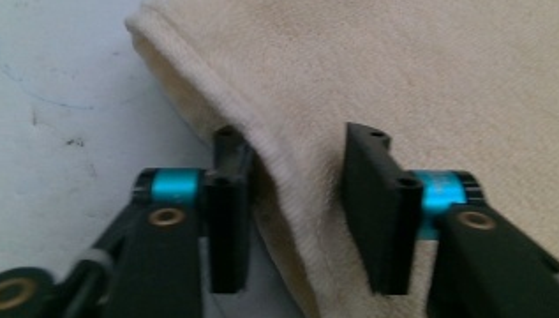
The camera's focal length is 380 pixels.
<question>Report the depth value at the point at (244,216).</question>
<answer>Roughly 7.3 centimeters from the viewpoint.</answer>
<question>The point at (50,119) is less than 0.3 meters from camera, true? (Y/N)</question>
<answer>Y</answer>
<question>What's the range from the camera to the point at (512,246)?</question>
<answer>Looks like 6.5 centimeters.</answer>
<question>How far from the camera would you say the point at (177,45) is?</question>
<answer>I'd say 9.1 centimeters.</answer>
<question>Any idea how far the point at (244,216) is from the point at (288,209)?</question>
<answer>Roughly 1.3 centimeters in a straight line.</answer>
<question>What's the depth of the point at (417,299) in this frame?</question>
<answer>I'd estimate 8.9 centimeters.</answer>
